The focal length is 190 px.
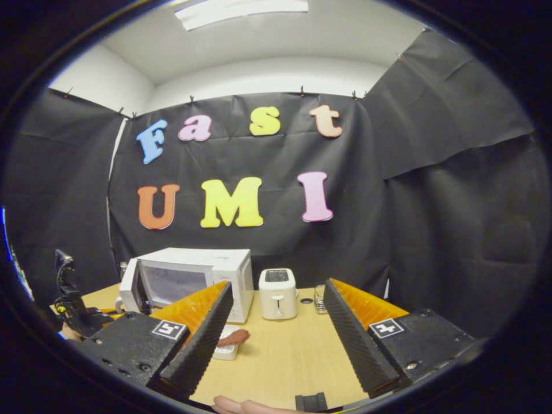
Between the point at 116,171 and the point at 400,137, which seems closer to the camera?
the point at 400,137

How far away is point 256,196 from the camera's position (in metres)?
1.030

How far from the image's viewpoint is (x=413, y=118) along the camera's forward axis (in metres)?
0.603

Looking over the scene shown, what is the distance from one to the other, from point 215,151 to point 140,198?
62.1 centimetres

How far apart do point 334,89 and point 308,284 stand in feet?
5.205

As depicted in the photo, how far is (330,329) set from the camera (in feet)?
1.501

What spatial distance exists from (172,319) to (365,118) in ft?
4.648

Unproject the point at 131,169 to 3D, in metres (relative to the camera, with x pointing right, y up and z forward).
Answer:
(-1.027, 0.308, 0.993)

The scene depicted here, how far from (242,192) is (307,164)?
1.371 feet

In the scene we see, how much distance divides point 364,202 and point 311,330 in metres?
0.804

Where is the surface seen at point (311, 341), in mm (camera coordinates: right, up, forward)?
(108, -450, 402)

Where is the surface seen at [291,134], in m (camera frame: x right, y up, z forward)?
(0.097, 0.518, 1.074)

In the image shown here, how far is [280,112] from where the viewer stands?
3.617 feet

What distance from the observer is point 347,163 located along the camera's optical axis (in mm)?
1012

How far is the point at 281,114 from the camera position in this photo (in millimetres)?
1100

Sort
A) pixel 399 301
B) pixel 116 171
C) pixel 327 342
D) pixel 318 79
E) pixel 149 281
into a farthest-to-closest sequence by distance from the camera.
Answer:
pixel 318 79 → pixel 116 171 → pixel 399 301 → pixel 149 281 → pixel 327 342

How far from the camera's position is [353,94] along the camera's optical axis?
3.605ft

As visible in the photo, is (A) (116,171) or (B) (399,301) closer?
(B) (399,301)

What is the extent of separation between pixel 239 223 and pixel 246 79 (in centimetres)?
132.1

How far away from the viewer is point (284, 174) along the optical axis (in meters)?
1.040

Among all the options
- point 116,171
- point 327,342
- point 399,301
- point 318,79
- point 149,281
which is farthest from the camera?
point 318,79

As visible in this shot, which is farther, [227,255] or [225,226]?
[225,226]

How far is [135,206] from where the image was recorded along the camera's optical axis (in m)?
0.970
